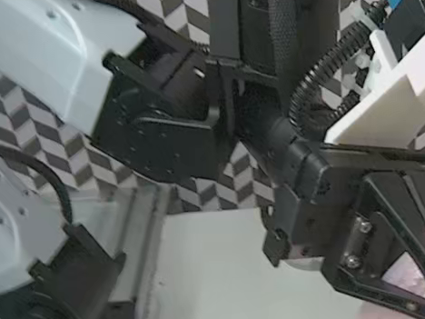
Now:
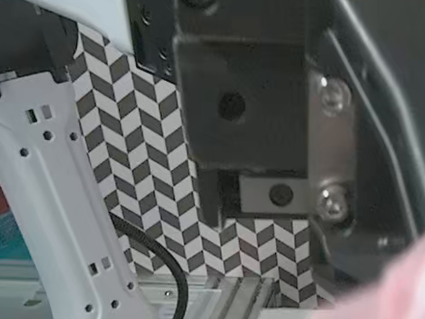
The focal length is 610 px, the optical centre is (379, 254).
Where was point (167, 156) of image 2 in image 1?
hidden
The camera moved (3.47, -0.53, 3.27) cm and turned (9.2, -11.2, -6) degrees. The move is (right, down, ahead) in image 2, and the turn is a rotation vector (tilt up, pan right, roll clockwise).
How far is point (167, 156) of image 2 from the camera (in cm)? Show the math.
Same point in image 1: hidden, so can't triangulate
Estimated depth: about 76.0 cm
